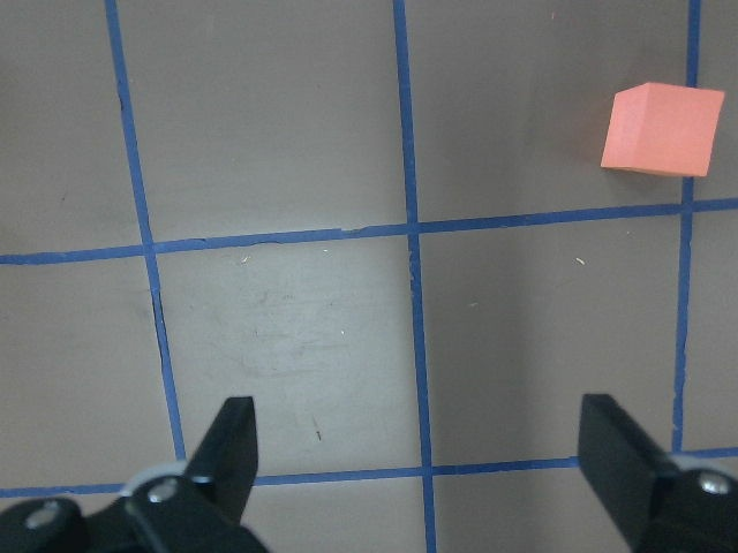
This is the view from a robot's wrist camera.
Prompt: Estimate the sideways and vertical offset of the soft orange foam cube from the gripper's line of sight. Answer in inches. Reply in plain English.
Response: 7.6 in to the right and 3.9 in up to line up with the soft orange foam cube.

Prompt: Along the direction of approach, how far does the soft orange foam cube lie ahead of the tips, in inches? Tell me briefly.
Response: 10.7 in ahead.

